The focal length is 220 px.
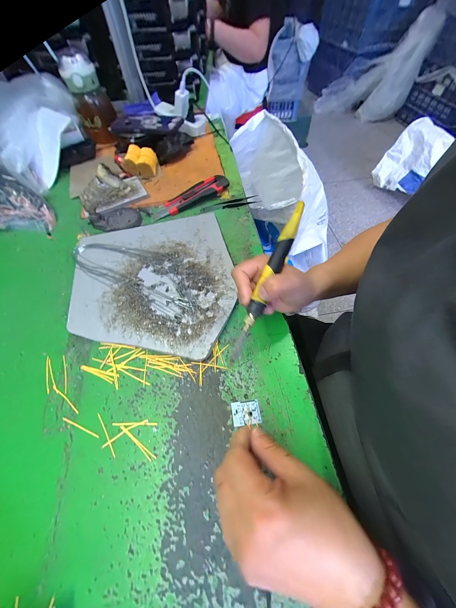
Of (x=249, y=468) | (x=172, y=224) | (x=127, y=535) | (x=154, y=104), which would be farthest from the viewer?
(x=154, y=104)

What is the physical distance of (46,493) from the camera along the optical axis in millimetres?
226

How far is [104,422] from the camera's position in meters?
0.26

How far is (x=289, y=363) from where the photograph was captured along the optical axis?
28.4 cm

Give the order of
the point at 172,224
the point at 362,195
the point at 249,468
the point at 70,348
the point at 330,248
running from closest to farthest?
1. the point at 249,468
2. the point at 70,348
3. the point at 172,224
4. the point at 330,248
5. the point at 362,195

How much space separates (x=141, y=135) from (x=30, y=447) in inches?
25.03

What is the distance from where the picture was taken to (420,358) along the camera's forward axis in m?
0.16

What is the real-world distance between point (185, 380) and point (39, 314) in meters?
0.26

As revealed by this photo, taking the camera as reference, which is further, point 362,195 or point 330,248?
point 362,195

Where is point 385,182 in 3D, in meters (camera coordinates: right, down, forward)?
(1.124, -0.864, 1.570)

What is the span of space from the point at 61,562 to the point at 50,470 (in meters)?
0.08

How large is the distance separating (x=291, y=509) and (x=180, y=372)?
0.18 meters

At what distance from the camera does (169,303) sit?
1.067ft

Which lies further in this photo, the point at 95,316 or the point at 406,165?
the point at 406,165

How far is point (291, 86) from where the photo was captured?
1.78 m

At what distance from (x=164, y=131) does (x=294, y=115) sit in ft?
6.63

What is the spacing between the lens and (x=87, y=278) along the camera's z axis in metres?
0.36

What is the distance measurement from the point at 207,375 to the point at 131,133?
0.59m

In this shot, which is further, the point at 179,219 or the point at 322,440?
the point at 179,219

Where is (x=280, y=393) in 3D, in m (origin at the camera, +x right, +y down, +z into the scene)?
(0.063, 0.108, 0.266)

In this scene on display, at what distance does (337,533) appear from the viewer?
0.14 meters

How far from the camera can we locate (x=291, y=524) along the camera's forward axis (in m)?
0.13

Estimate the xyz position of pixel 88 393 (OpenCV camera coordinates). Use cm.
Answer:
(-17.3, 11.2, 27.5)
